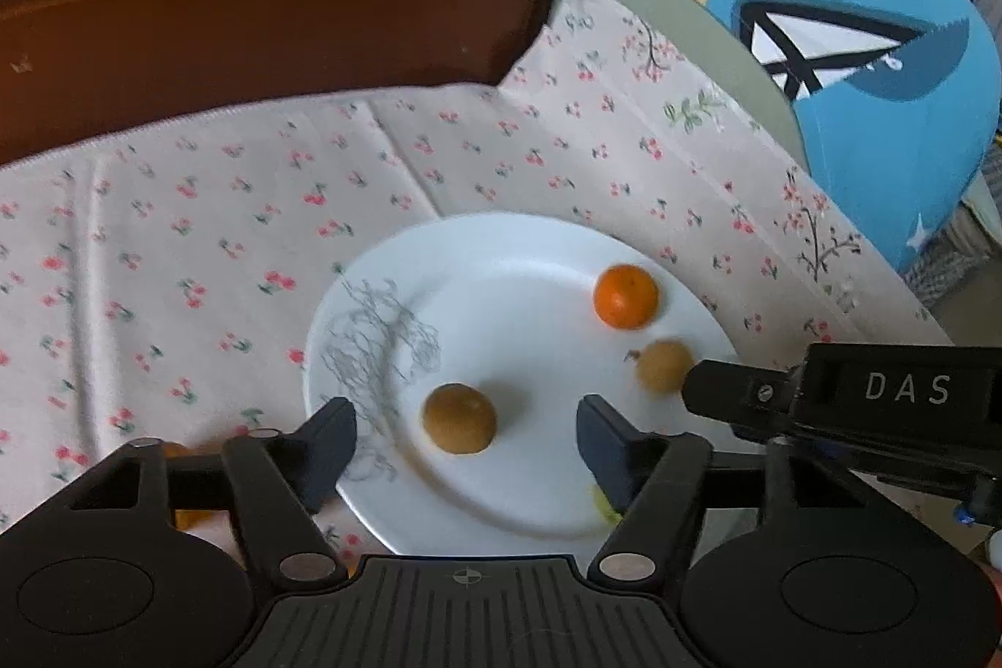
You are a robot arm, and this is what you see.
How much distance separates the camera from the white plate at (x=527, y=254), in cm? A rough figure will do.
around 29 cm
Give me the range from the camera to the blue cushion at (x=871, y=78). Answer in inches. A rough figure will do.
around 8 in
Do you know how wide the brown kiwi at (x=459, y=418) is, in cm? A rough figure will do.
around 3 cm
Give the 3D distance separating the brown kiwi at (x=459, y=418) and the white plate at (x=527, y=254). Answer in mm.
around 117 mm
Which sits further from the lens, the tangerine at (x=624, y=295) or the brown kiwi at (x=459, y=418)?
the tangerine
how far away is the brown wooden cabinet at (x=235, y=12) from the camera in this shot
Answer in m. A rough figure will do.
around 0.29 m
